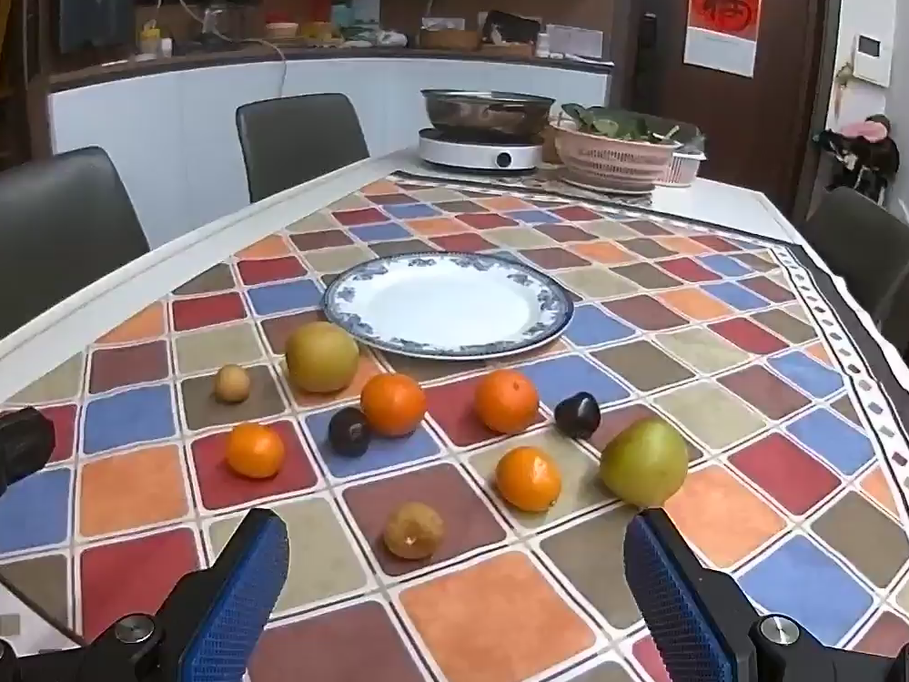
(1) Can you tell me if the small brown round fruit located at <414, 530> is narrow enough for a gripper that opens to 5 centimetres?
Solution: yep
(2) To get to the plate located at <409, 304>, what vertical direction in the photo does the small brown round fruit located at <414, 530> need to move in?
Solution: up
(3) Judging by depth from the camera, is the plate located at <409, 304> farther or closer than the small brown round fruit located at <414, 530>?
Solution: farther
